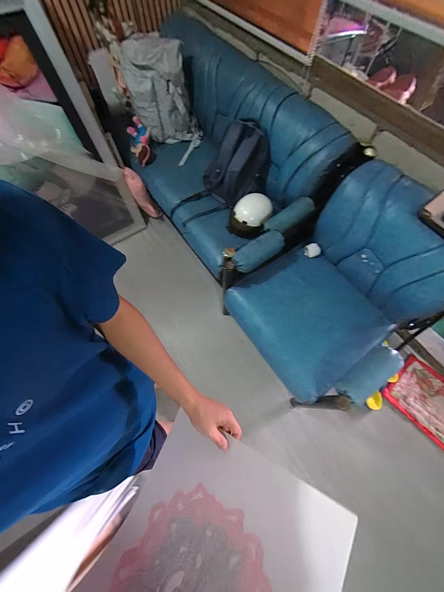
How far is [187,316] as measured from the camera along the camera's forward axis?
1.560 meters

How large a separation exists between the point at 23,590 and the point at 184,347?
38.69 inches

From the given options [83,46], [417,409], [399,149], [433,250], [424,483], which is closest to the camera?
[433,250]

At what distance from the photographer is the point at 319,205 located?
1.110 m

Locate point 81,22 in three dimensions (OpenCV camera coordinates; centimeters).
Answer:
(-80.7, -157.0, 134.5)

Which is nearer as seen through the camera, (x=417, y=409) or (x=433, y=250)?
(x=433, y=250)

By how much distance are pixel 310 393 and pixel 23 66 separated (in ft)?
6.106

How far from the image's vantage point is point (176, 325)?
1.515 metres

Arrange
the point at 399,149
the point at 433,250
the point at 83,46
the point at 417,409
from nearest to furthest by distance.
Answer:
the point at 433,250, the point at 399,149, the point at 417,409, the point at 83,46

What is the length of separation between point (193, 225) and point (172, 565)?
126.0 cm

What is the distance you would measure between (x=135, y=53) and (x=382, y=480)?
2.489m

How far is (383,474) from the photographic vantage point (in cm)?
118.4

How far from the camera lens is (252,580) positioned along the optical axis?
379 mm

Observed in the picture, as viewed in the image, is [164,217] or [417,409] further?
[164,217]

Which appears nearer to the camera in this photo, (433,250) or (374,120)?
(433,250)

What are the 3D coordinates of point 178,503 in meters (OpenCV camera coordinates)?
(-0.088, 0.421, 0.477)

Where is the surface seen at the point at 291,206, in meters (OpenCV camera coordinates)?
(0.325, -0.420, 1.099)

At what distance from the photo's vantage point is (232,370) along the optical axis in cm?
138.5

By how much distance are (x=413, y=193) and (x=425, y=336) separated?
94.7 centimetres

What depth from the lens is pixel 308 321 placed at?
1059 millimetres

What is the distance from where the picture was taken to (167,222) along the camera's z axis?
1.791m

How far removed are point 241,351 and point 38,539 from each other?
1.054 m

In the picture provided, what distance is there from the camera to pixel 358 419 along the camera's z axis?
1.253m
